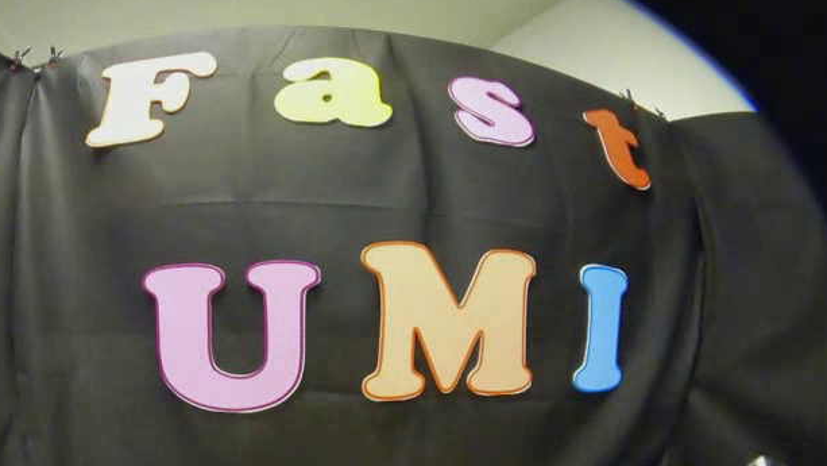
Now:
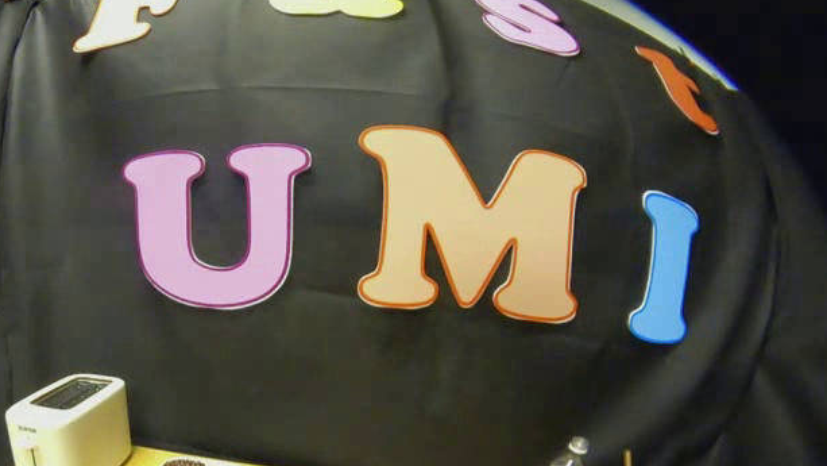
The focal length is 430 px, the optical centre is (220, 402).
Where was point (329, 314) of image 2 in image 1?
[335, 409]
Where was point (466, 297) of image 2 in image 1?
[446, 384]
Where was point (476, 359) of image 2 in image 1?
[456, 431]
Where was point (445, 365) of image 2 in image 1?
[432, 439]
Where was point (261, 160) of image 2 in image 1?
[276, 276]
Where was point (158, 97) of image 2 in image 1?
[175, 207]
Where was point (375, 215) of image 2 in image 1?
[374, 324]
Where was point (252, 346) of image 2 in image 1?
[268, 442]
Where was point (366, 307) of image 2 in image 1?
[367, 401]
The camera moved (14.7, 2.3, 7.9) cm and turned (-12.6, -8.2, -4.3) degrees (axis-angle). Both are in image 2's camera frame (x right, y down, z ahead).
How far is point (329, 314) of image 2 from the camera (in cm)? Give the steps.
In image 1: (335, 409)
Lens distortion: too large to triangulate
Estimated depth ≈ 60.0 cm
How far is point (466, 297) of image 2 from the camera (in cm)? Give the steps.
In image 1: (446, 384)
Lens distortion: too large to triangulate
Estimated depth ≈ 51.6 cm
